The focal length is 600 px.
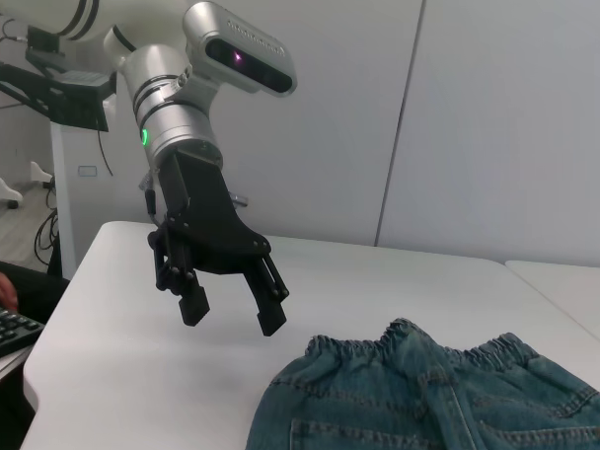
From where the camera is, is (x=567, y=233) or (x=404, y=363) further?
(x=567, y=233)

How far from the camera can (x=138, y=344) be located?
53.3cm

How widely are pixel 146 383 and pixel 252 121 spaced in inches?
17.38

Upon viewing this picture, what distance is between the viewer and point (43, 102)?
1.56 meters

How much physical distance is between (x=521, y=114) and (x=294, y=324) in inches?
18.65

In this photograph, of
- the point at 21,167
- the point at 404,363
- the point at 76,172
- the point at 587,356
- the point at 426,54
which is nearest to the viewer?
the point at 404,363

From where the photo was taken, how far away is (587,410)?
20.20 inches

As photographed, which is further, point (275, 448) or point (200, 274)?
point (200, 274)

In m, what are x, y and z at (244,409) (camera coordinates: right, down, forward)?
(-0.043, 0.143, 0.465)

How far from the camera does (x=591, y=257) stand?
0.95 m

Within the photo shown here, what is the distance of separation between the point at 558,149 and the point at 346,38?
0.35 meters

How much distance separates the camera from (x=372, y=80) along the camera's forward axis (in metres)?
0.81

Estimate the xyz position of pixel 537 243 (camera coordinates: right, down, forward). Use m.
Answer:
(0.371, 0.029, 0.937)

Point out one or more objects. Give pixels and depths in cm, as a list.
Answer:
- waist [410, 347]: 51.8 cm
- keyboard [5, 332]: 53.7 cm

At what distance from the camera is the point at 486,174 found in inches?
34.84

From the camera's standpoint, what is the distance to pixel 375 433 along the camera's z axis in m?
0.45

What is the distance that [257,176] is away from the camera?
859 millimetres

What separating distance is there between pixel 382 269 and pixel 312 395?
356 millimetres
